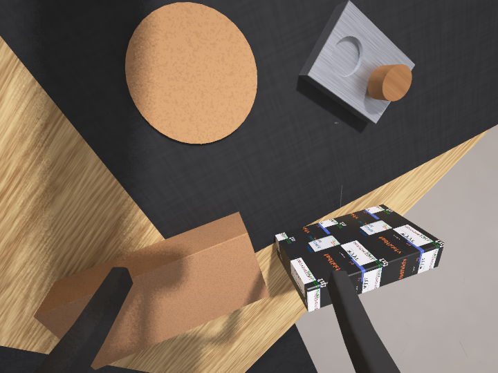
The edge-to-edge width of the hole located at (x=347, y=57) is 1 inch.
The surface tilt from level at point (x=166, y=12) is 0 deg.
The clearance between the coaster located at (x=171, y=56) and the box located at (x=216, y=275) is 3 inches.
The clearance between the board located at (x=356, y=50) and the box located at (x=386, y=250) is 4 inches.
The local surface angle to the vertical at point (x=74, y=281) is 0 deg.
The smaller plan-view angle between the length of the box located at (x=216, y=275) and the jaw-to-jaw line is 16 deg.
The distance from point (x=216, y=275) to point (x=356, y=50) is 9 inches.
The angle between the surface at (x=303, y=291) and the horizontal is 89 deg.
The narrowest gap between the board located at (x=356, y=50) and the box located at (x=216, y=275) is 6 inches.
